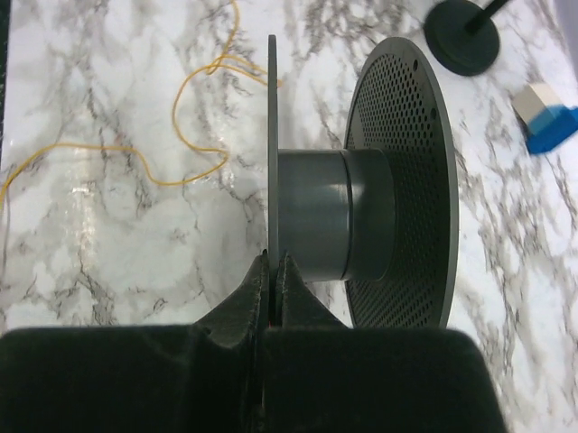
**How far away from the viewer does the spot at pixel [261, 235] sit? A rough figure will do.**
340 mm

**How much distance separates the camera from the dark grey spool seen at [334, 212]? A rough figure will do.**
187 mm

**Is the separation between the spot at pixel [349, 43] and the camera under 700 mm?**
yep

